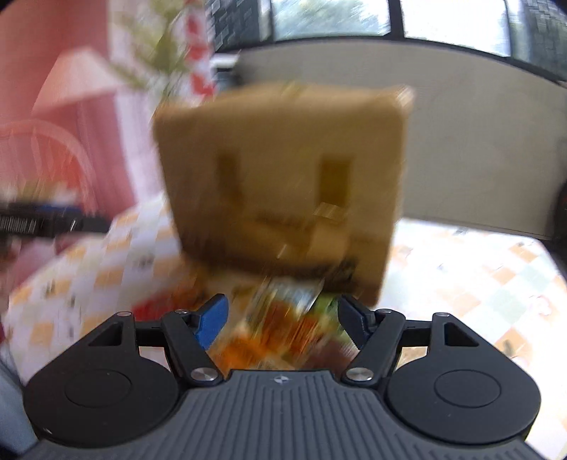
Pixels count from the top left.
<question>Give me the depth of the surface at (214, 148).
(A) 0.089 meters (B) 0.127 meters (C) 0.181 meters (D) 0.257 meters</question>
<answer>D</answer>
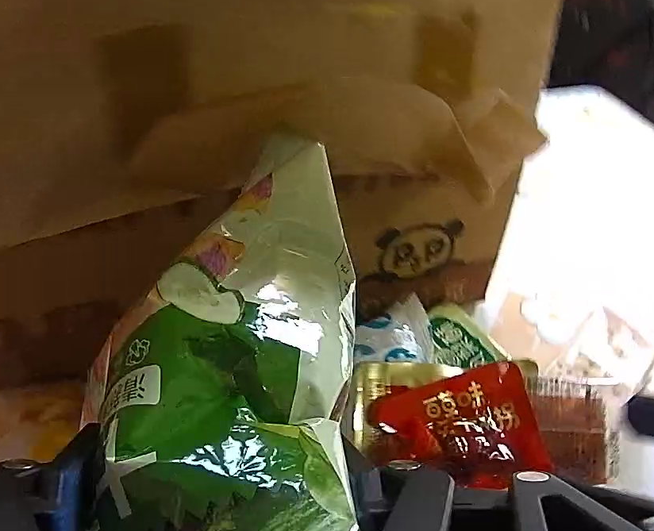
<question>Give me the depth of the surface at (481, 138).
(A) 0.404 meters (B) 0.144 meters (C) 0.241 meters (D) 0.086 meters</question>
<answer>C</answer>
